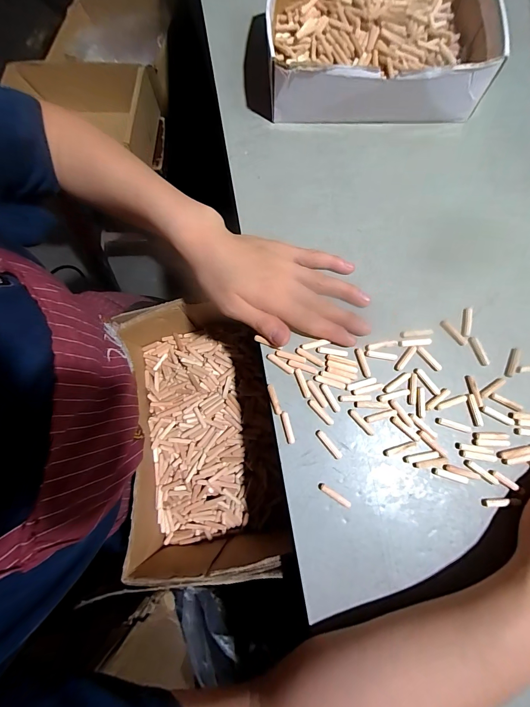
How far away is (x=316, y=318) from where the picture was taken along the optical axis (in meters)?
0.31

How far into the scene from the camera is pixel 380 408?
30.4 cm

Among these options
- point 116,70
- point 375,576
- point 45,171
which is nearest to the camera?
point 375,576

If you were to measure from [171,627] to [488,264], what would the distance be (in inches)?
29.81

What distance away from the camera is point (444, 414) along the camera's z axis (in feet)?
0.99

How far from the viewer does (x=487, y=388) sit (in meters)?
0.31

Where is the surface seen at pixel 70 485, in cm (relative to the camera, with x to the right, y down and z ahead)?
(-13.9, 9.5, 23.1)

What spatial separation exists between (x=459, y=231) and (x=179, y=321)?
13.75 inches

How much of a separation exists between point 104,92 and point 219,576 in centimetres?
92.7

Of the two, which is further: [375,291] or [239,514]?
[239,514]

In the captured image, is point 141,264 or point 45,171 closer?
point 45,171

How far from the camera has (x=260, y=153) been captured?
38.5cm

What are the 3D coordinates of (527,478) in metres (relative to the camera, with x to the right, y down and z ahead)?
(0.235, 0.112, 0.289)

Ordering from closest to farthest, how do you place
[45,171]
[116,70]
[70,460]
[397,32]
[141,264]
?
[70,460]
[45,171]
[397,32]
[116,70]
[141,264]

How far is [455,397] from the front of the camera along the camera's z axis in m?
0.30

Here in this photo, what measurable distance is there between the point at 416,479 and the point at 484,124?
41.8 cm

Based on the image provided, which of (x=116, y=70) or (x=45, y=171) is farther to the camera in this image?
(x=116, y=70)

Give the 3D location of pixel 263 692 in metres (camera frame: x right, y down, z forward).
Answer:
(-0.001, 0.242, 0.229)

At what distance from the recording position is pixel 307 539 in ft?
0.92

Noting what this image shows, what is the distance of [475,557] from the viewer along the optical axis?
0.28 meters

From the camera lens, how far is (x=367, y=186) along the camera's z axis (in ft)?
1.21

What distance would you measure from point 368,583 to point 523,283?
1.087 feet

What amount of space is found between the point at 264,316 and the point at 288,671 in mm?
277
